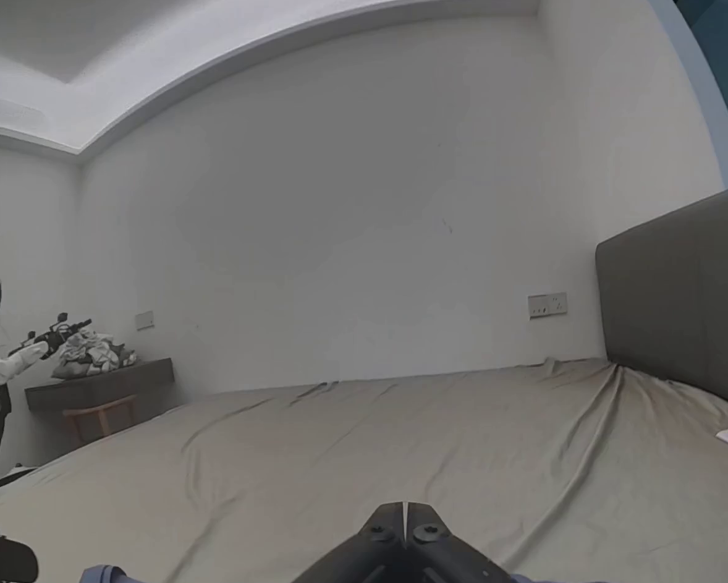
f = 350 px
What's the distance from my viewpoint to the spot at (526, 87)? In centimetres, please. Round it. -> Close to 141 cm.
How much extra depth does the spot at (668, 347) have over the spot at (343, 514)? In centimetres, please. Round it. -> The gap is 28 cm.
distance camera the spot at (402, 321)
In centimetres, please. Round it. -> Depth: 152 cm.
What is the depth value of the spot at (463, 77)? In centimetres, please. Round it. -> 149 cm, roughly.
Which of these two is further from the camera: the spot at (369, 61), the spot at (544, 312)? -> I think the spot at (369, 61).
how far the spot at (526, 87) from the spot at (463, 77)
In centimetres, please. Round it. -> Estimated: 30 cm.
